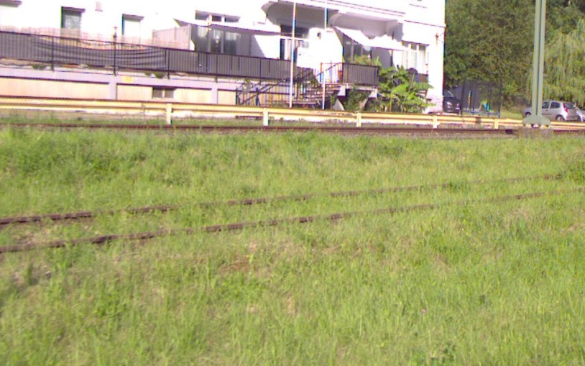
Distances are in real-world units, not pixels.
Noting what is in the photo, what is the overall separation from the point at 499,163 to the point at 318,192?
6.15 meters

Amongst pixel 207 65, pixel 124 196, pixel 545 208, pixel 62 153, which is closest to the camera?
pixel 545 208

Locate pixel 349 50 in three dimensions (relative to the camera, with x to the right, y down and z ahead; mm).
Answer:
(3069, -6741, 37359)

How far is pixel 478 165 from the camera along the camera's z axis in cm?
1384

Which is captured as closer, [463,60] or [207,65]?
[207,65]

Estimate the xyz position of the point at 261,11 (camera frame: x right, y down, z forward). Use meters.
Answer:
(-1.39, -7.68, 33.12)

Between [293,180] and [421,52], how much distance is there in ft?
104

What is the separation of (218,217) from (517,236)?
3.03 metres

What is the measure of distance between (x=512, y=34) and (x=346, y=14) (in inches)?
1256

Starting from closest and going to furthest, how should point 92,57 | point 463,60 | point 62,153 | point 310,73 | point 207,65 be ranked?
point 62,153 < point 92,57 < point 207,65 < point 310,73 < point 463,60

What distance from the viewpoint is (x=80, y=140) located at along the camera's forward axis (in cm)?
1115

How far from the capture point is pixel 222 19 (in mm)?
32213

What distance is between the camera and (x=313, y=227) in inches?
248

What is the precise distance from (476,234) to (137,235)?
318cm

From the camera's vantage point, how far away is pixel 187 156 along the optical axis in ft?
37.8

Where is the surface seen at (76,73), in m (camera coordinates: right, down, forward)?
(-7.43, -3.68, 25.55)

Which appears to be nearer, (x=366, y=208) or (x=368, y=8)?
(x=366, y=208)

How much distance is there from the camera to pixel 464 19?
59.7 meters

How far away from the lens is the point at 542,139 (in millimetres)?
18055

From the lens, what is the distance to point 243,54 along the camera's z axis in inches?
1297

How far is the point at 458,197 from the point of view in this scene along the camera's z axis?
8.99m

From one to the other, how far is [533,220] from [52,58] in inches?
818

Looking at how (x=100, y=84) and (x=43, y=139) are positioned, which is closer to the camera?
(x=43, y=139)
